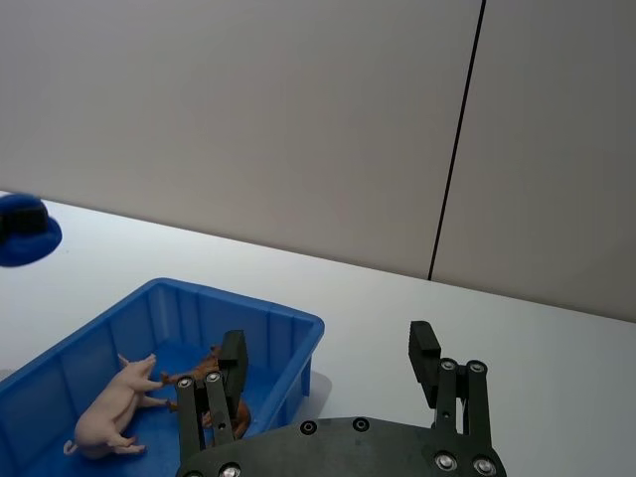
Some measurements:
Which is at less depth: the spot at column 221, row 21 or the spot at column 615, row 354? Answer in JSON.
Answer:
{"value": "spot at column 615, row 354"}
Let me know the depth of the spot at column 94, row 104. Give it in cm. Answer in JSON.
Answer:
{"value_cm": 60.6}
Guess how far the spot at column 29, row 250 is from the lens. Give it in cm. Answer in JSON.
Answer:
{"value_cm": 25.6}
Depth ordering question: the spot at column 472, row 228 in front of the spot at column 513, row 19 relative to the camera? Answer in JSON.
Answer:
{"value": false}
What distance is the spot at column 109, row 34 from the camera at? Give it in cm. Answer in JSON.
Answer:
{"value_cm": 54.9}
